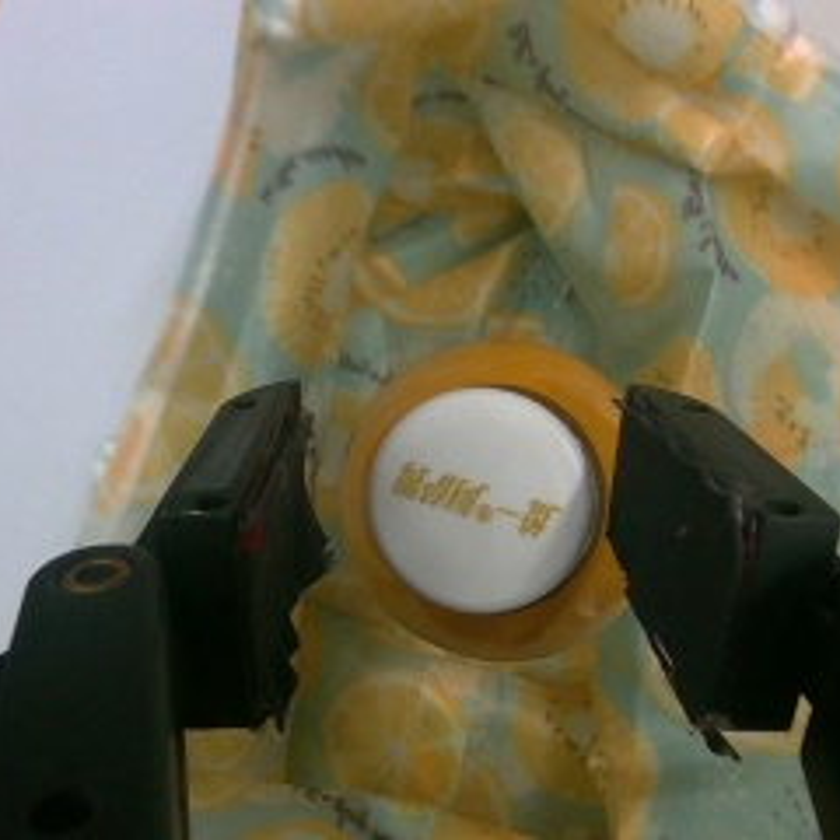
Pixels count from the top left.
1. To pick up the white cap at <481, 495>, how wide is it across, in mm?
29 mm
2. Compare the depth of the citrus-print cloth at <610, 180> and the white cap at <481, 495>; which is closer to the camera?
the white cap
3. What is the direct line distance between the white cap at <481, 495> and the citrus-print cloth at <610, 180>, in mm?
127 mm
